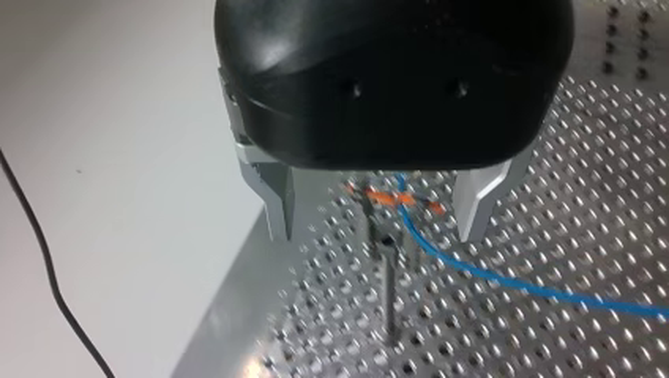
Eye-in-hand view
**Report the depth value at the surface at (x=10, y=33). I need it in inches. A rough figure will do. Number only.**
24

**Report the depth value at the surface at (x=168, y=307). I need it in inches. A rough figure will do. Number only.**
15

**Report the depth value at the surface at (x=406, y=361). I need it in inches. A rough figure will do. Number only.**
13

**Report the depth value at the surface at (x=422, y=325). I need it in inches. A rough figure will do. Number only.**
13

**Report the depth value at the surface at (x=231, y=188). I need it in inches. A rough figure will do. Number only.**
17

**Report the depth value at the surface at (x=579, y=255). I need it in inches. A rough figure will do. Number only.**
14

